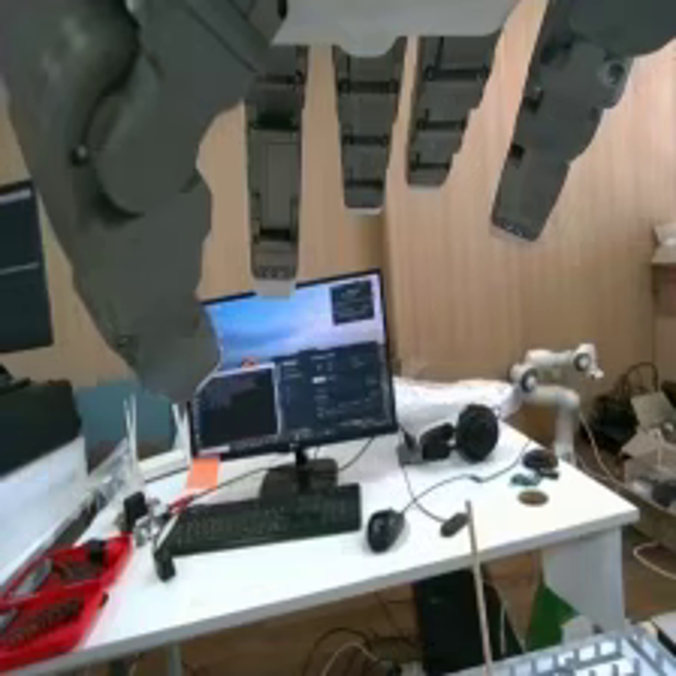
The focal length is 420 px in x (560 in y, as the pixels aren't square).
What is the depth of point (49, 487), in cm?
109.0
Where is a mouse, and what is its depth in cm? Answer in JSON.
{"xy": [384, 529], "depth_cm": 78.6}
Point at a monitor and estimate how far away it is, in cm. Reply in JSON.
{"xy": [306, 369], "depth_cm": 106.6}
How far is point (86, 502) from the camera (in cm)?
121.3
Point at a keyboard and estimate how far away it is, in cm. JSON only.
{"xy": [206, 529], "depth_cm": 90.8}
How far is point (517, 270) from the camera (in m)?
2.77
